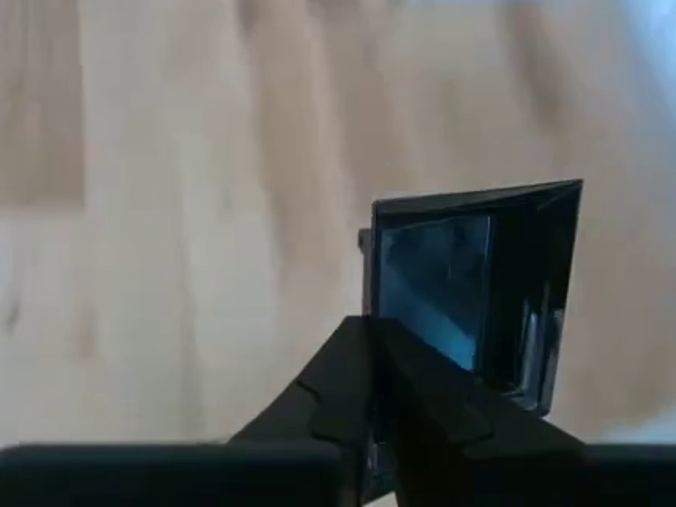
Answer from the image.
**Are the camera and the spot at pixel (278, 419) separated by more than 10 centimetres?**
no

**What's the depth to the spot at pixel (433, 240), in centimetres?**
around 11.5 centimetres

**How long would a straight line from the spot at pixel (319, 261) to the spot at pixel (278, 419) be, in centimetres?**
around 20.5 centimetres

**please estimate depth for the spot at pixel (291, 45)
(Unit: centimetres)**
around 30.3 centimetres

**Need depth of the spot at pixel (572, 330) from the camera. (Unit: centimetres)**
around 29.2 centimetres

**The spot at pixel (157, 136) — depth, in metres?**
around 0.267 metres

